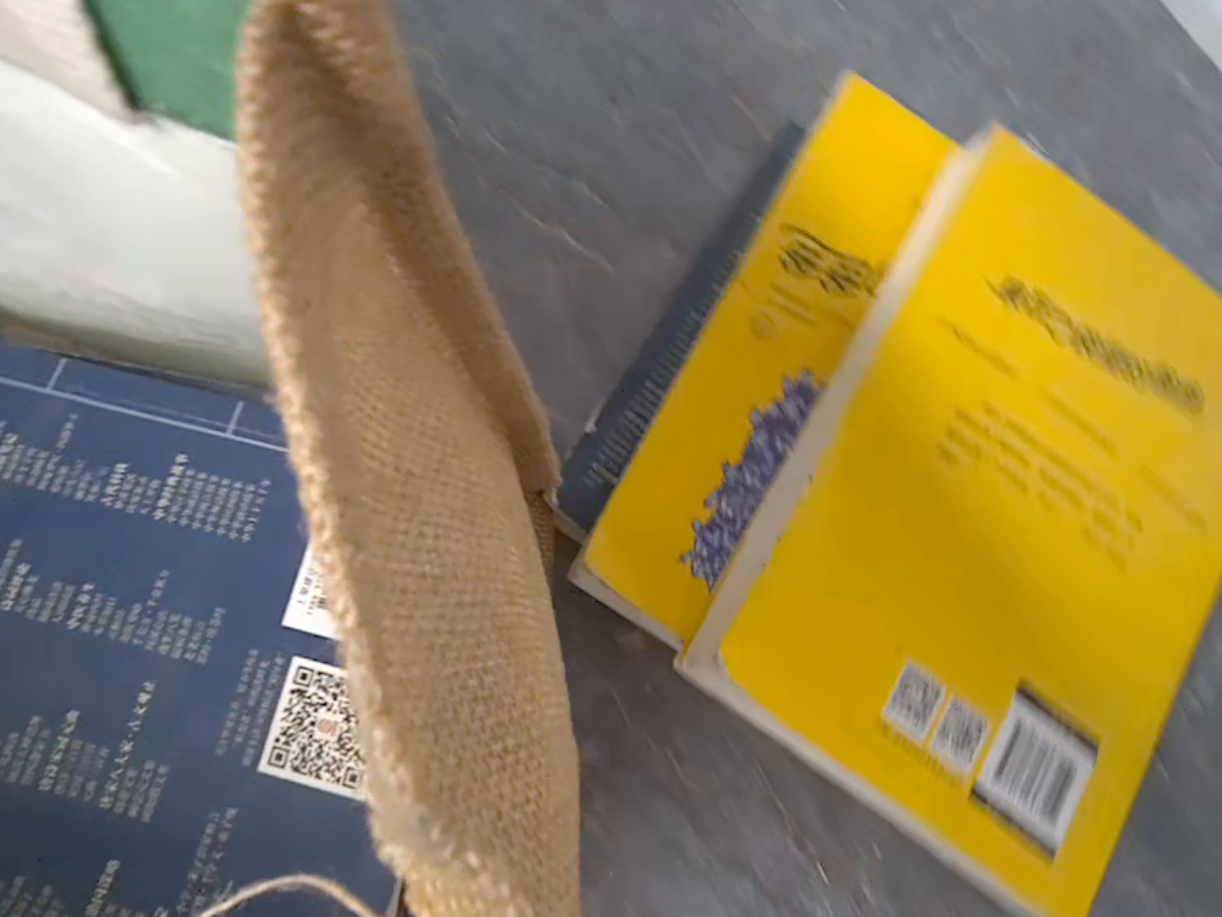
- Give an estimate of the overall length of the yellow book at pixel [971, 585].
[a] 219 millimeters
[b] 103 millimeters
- a
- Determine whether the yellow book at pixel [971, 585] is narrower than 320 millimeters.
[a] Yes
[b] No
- a
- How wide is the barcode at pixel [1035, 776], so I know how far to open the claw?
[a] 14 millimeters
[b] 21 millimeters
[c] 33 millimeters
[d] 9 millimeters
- c
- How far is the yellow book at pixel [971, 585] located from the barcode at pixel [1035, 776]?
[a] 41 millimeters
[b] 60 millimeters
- b
